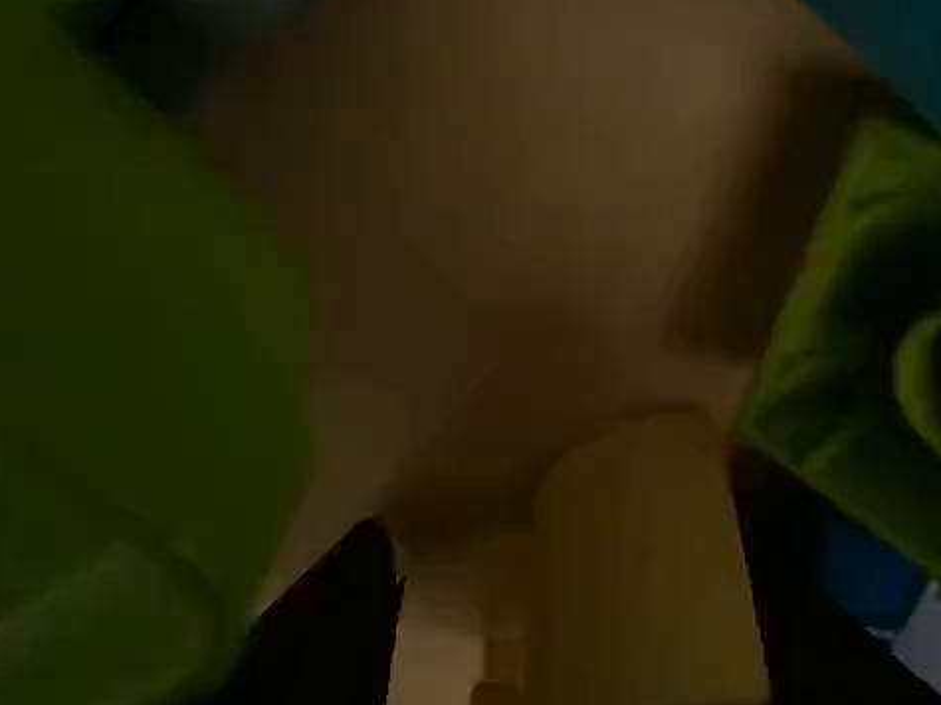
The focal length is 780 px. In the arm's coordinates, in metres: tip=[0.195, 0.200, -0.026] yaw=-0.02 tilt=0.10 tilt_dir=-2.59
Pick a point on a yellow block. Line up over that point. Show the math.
Yellow block: pixel (648, 587)
Where the gripper would land: (551, 555)
Gap right in the image ~ 0.010 m
Gap up in the image ~ 0.020 m (measured in the arm's xy plane; from this camera angle, the point appears below the landing spot)
Image right, in the arm's axes = (cos(yaw), sin(yaw)) = (cos(-0.02), sin(-0.02)) = (1.000, -0.020)
Image up, in the arm's axes = (-sin(yaw), cos(yaw)) = (0.020, 1.000)
Move = gap right * image right + gap up * image up = 0.010 * (1.000, -0.020) + 0.020 * (0.020, 1.000) = (0.010, 0.020) m
Target = tip + move = (0.195, 0.200) + (0.010, 0.020) = (0.205, 0.220) m
Distance to move = sqrt(0.010**2 + 0.020**2) = 0.022 m
Lined up already (within 0.02 m)? 0.022 >= 0.02, so no
